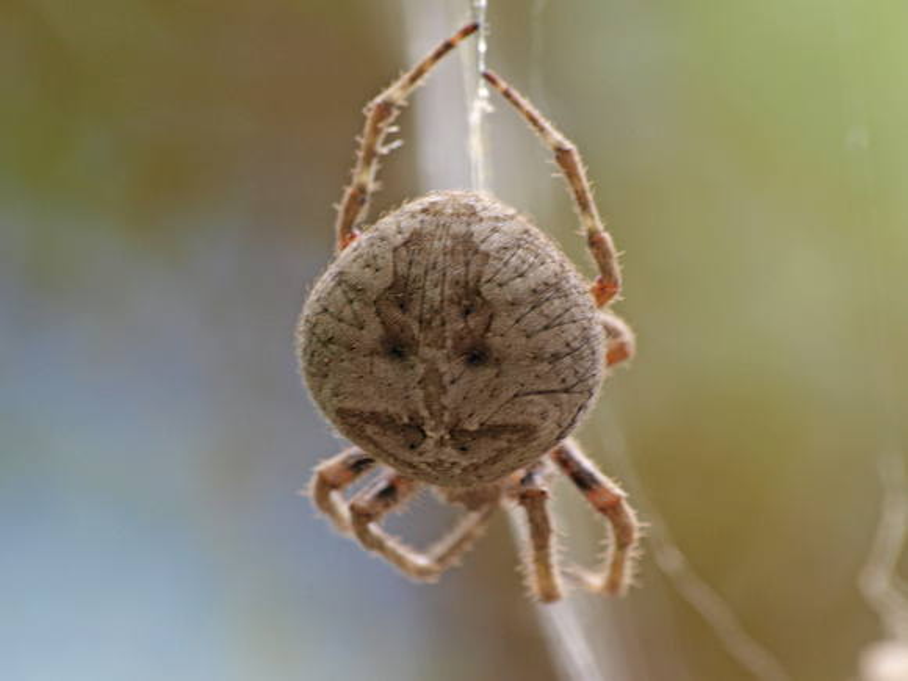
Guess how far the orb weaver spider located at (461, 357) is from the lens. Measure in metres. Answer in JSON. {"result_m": 0.052}
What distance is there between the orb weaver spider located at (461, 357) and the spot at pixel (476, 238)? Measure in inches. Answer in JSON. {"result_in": 0.2}
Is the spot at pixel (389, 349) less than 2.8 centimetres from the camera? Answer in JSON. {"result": false}
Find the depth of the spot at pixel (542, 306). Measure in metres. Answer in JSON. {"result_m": 0.052}
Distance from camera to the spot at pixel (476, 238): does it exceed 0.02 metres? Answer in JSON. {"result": true}
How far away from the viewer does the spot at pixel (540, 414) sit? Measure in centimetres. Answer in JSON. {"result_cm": 5.3}
